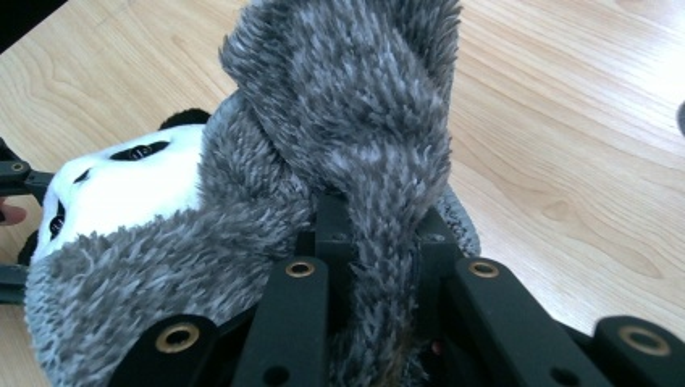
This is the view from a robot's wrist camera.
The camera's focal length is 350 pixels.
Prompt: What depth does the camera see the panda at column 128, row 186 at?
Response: 15 cm.

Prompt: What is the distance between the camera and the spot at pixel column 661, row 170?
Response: 20 cm.

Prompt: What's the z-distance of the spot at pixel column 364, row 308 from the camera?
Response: 8 cm.

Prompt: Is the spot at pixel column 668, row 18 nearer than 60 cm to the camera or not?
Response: Yes.

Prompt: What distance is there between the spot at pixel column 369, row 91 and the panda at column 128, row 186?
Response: 12 cm.

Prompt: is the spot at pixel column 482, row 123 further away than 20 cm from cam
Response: Yes.

